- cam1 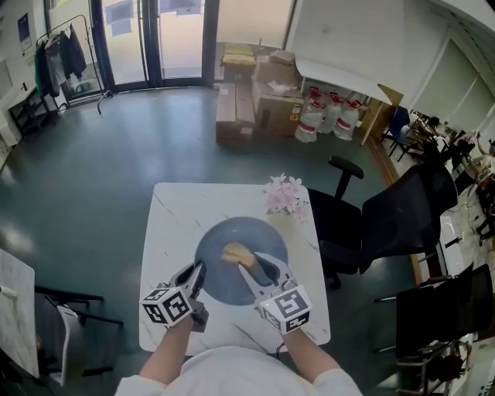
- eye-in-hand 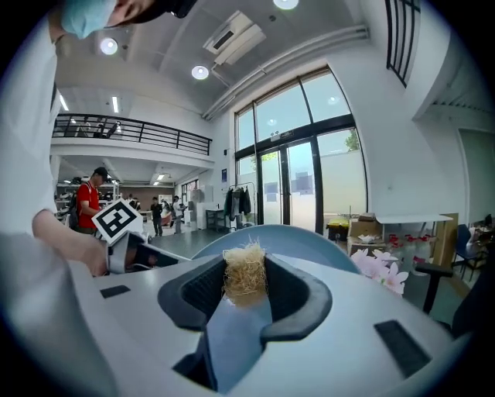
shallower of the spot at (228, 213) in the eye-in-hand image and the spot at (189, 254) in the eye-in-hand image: the spot at (189, 254) in the eye-in-hand image
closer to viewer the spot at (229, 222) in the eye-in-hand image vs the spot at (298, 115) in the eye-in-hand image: the spot at (298, 115) in the eye-in-hand image
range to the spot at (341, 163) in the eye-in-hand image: 1.92 m
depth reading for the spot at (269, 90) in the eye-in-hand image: 2.89 m
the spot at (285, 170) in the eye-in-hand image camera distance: 2.78 m
